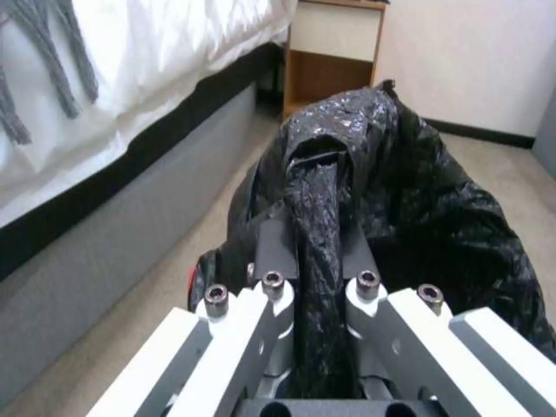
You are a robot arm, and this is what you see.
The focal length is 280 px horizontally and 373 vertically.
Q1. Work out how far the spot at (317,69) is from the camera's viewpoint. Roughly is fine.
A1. 61in

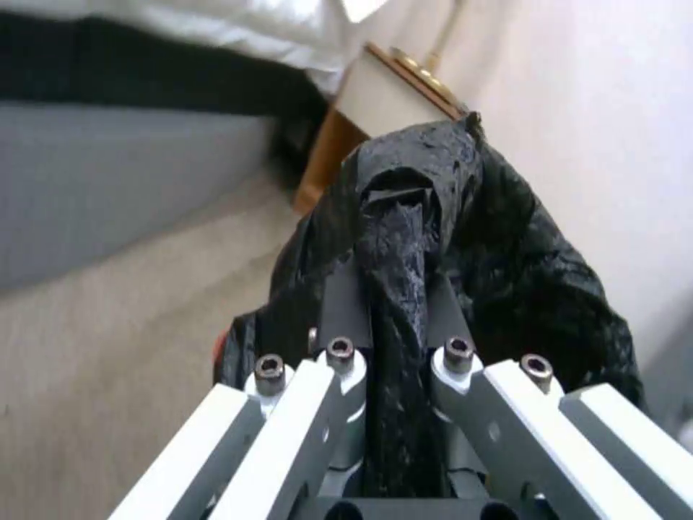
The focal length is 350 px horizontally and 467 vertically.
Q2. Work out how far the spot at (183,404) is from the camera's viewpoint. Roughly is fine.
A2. 19in

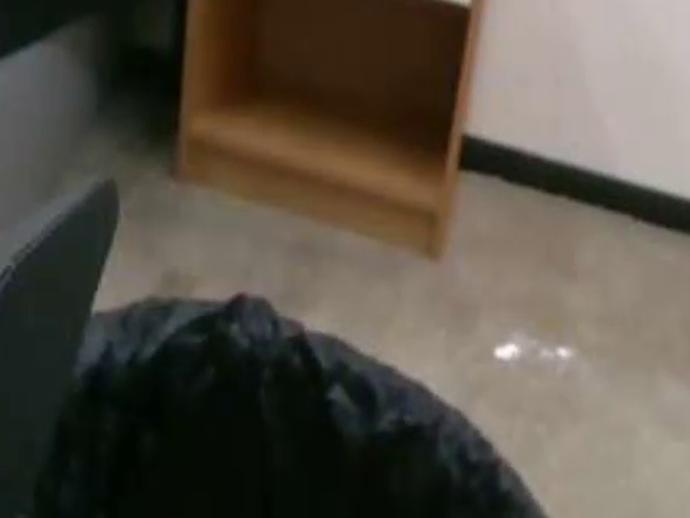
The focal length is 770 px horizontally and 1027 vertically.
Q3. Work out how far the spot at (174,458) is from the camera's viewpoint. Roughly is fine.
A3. 14in

